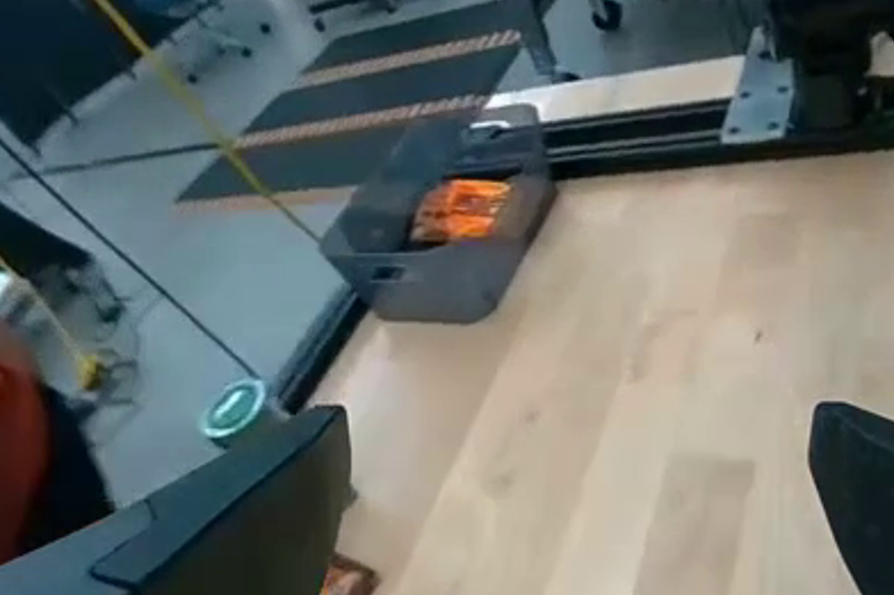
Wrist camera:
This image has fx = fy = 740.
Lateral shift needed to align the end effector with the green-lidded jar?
Left 16.5 cm
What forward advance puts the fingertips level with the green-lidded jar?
29.0 cm
